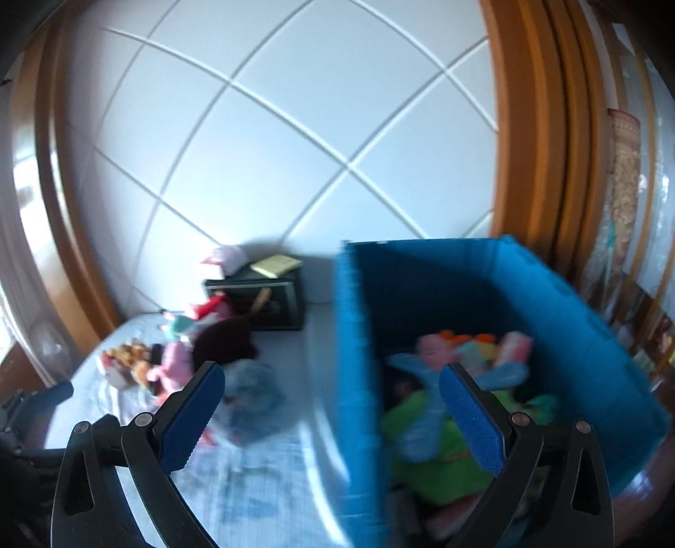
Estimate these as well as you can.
What is the distance between the camera and the bed seen at column 262, row 485? Approximately 0.379 m.
Determine whether the bin seen at column 549, row 304 is positioned at a distance of less than 0.3 m from the camera. No.
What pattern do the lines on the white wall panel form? A diamond pattern
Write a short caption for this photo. A robot gripper hovers near a blue bin of soft toys, with more toys piled beside it.
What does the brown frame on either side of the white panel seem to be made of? Wood
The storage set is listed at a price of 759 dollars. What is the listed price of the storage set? 759 dollars
